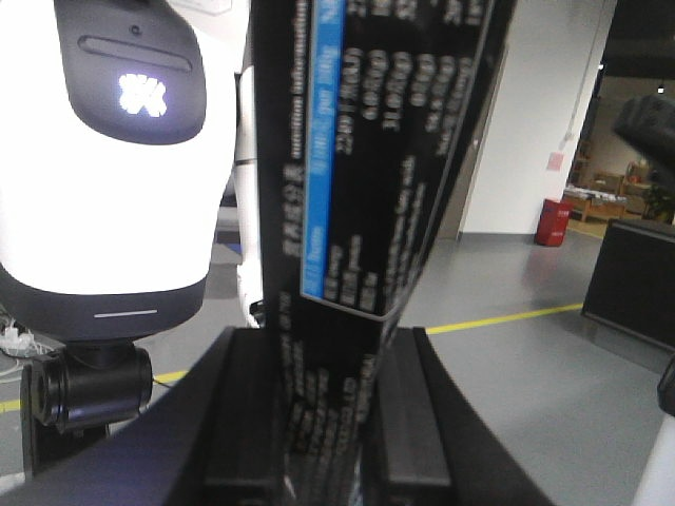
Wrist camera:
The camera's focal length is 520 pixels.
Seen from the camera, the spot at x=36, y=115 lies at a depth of 570 mm.
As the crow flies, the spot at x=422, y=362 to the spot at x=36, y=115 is 597 mm.
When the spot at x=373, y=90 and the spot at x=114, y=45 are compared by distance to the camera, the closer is the spot at x=373, y=90.
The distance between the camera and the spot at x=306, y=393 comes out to 84 mm.
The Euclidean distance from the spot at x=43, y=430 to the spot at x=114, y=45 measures 587 mm.
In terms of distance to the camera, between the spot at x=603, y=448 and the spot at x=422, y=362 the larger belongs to the spot at x=603, y=448.
